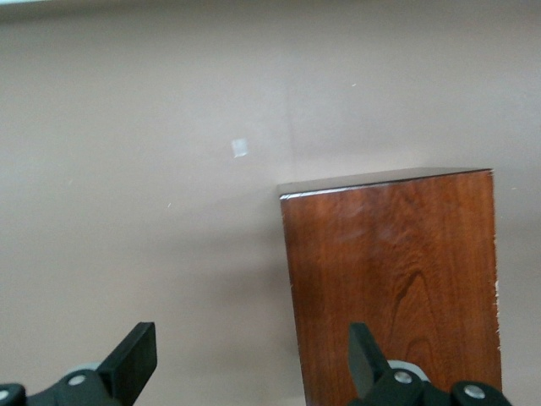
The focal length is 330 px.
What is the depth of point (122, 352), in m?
0.12
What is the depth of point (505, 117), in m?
0.58
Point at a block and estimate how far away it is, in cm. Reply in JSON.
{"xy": [391, 253], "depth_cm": 39.5}
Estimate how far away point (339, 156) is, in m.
0.59
